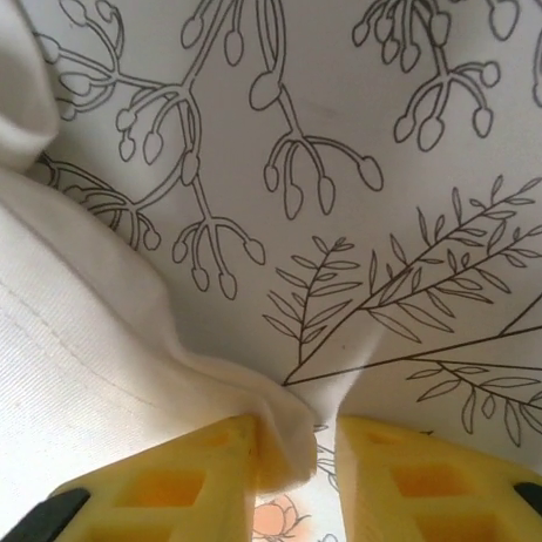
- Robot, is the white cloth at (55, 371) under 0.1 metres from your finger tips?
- Yes
